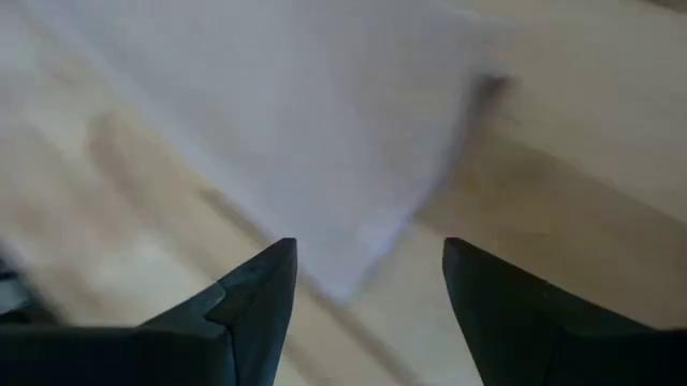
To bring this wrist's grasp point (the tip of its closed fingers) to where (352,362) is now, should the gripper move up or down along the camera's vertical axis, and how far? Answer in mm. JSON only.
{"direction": "down", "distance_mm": 53}

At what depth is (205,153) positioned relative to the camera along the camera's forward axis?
6.89 inches

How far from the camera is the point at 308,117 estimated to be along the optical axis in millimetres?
151

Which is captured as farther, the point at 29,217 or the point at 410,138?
the point at 29,217

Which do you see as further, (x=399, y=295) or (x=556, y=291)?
(x=399, y=295)

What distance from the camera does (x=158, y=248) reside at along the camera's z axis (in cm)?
19.1

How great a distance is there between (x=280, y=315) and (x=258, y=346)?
0.014 metres

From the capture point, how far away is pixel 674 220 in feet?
0.335

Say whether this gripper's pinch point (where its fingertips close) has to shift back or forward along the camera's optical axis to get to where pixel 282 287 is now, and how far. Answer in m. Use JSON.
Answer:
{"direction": "back", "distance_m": 0.030}

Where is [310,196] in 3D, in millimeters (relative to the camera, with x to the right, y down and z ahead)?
(-14, 1, 151)

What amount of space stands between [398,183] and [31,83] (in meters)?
0.265

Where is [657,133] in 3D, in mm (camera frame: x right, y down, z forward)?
(94, -18, 103)

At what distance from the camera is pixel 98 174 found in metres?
0.211

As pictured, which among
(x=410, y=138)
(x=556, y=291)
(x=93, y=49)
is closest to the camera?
(x=556, y=291)

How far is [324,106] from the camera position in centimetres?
14.7

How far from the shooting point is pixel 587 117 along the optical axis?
110 mm

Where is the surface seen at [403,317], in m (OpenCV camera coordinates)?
(0.024, 0.049, 0.137)

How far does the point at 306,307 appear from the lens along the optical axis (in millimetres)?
154

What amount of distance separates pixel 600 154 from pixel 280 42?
131 mm

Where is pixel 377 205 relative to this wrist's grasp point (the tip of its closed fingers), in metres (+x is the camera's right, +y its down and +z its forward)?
(0.003, -0.014, 0.030)

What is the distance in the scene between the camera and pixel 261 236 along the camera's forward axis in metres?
0.163

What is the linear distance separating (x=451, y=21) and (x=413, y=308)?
0.354ft

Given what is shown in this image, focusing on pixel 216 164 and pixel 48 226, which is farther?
pixel 48 226

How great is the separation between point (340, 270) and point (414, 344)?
0.041 meters

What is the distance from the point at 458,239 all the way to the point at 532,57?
0.068m

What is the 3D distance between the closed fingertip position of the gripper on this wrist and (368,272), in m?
0.035

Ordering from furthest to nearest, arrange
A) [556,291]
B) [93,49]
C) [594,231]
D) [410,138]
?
[93,49] → [410,138] → [594,231] → [556,291]
